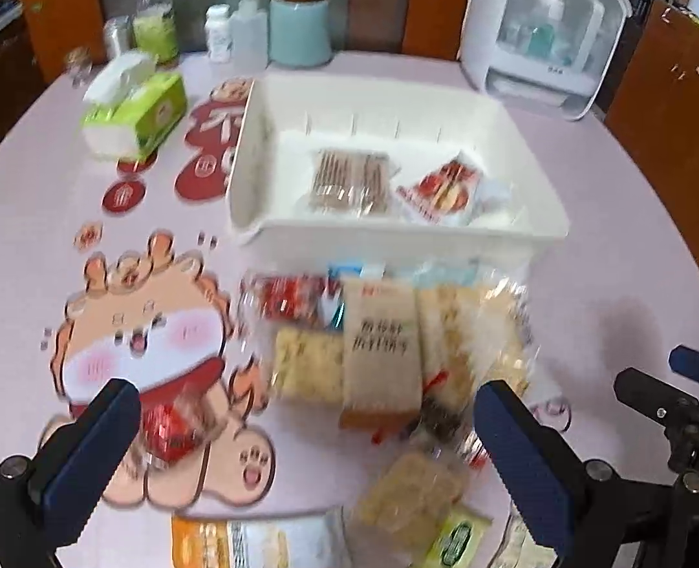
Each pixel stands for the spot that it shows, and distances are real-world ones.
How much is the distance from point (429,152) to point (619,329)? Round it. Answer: roughly 13 inches
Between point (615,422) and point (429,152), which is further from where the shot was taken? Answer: point (429,152)
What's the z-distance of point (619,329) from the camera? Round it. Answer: roughly 15 inches
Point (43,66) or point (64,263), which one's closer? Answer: point (64,263)
